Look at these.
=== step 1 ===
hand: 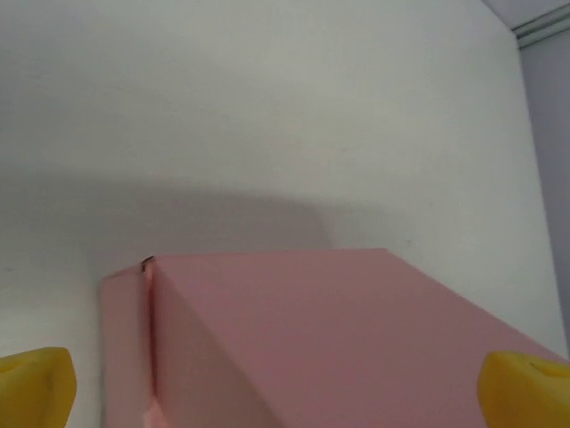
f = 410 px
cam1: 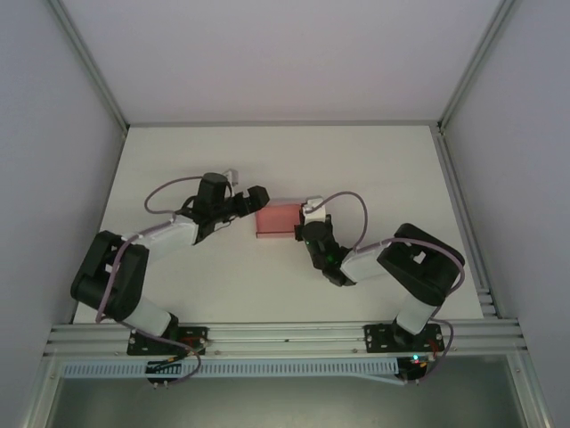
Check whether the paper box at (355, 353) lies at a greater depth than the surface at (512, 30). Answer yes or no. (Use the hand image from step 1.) No.
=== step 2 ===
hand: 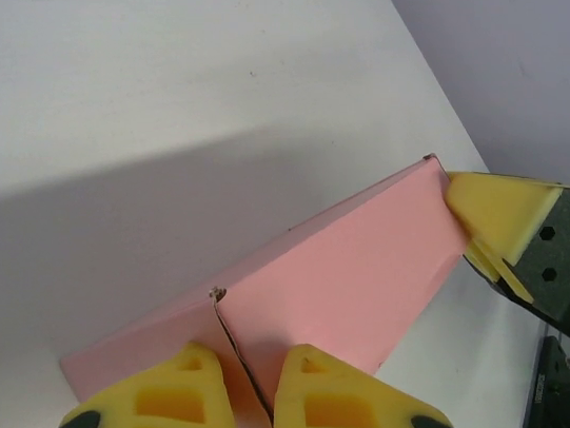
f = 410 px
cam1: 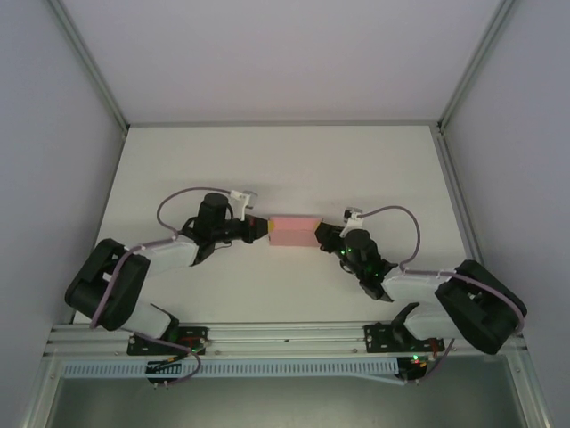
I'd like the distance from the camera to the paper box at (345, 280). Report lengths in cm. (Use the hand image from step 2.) ~11.1 centimetres.
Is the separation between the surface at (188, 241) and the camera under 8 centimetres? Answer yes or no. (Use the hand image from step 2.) No.
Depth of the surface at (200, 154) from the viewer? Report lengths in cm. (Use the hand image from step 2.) ~22.2 centimetres.
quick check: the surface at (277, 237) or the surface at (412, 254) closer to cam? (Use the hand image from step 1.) The surface at (277, 237).
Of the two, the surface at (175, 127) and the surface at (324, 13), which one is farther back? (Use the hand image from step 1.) The surface at (324, 13).
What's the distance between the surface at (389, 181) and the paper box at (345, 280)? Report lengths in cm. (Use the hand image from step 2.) ~5.1 centimetres.
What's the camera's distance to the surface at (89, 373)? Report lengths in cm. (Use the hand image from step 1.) ~15.2 centimetres.
